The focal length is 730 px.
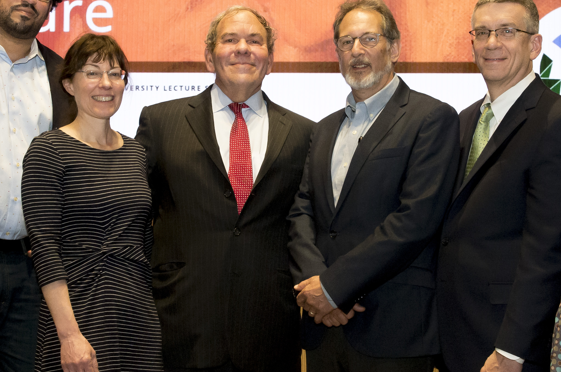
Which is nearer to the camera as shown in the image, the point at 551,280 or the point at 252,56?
the point at 551,280

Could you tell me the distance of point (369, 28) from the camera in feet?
8.03

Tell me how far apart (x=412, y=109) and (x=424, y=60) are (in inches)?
66.0

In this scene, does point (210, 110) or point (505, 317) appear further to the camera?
point (210, 110)

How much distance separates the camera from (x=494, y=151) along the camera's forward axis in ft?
7.22

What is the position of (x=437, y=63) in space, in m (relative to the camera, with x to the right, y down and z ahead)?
(0.86, -0.67, 3.97)

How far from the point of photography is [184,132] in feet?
8.27

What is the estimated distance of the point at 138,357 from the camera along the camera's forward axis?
2.21 meters

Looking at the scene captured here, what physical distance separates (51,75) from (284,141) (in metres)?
0.86

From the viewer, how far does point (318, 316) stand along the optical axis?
230 cm

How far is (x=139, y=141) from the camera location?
258 cm

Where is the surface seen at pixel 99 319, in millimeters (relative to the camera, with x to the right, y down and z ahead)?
(-524, 385, 2154)

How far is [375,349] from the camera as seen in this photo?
7.40ft

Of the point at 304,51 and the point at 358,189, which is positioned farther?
the point at 304,51

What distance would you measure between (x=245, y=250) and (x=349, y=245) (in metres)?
0.34

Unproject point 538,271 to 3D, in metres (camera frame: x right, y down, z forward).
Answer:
(0.72, 0.24, 2.07)

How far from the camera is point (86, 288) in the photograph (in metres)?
2.16

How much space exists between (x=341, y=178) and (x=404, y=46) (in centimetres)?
178

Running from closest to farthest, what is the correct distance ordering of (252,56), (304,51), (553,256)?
(553,256)
(252,56)
(304,51)

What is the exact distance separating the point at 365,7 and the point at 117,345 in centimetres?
136

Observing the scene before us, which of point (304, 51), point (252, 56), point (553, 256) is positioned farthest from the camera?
point (304, 51)

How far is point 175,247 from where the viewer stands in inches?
95.7

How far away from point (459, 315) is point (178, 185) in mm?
984
